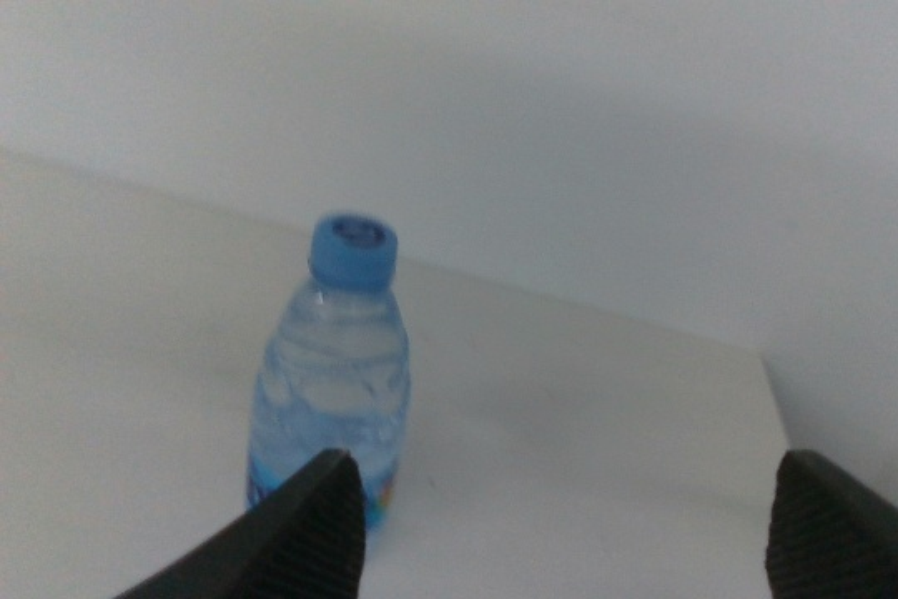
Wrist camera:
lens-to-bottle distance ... 310 millimeters.
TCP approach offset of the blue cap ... 177 millimeters.
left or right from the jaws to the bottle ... Left.
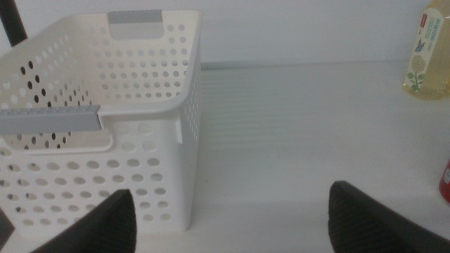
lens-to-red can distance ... 316 millimeters.
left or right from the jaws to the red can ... Right.
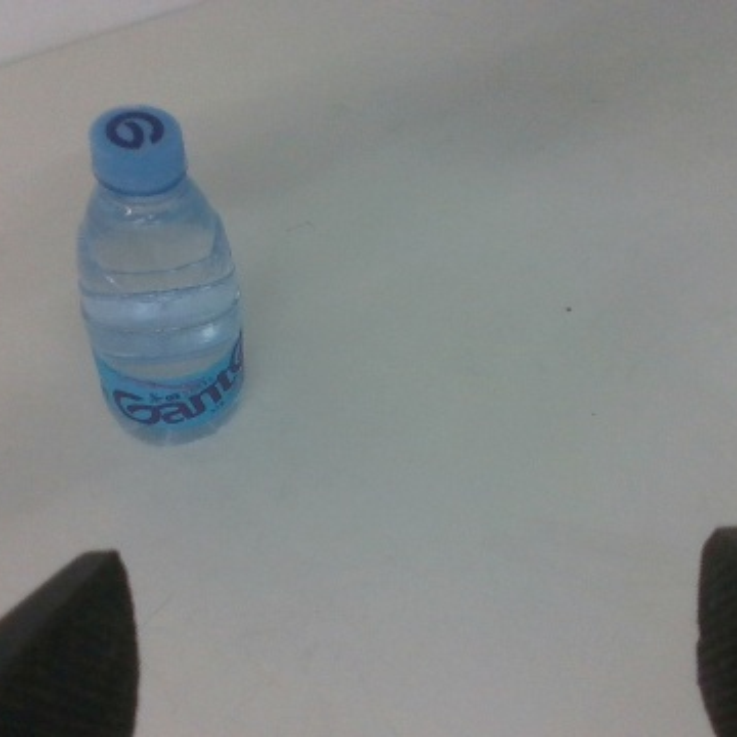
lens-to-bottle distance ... 341 millimeters.
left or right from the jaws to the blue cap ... Left.
